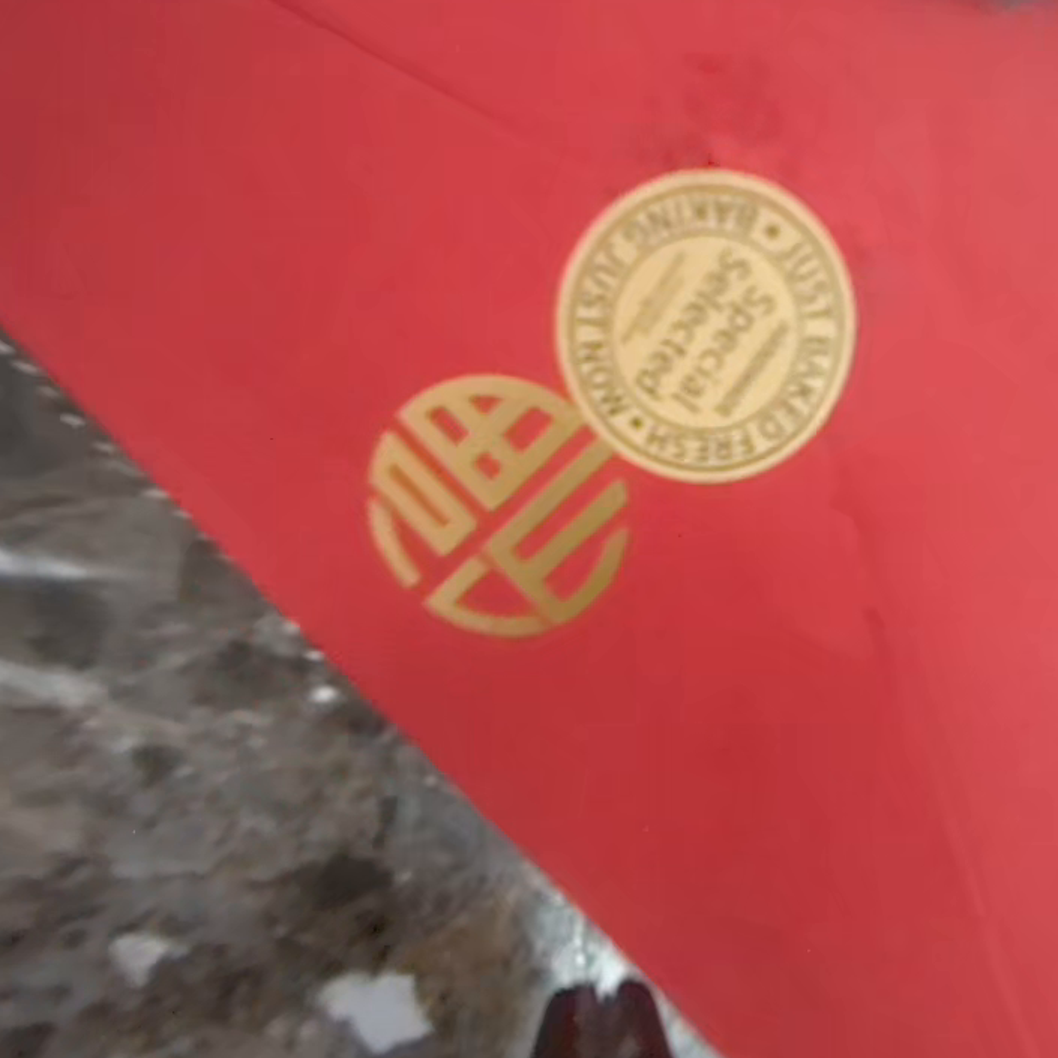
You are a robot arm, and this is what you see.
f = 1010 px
What's the distance from my viewpoint to the round gold seal near x=701, y=299?
9 cm.

How wide is the gold emblem near x=510, y=574, for grasping purposes?
3 cm.

What width must the gripper clear to close on the round gold seal near x=701, y=299?
3 cm.

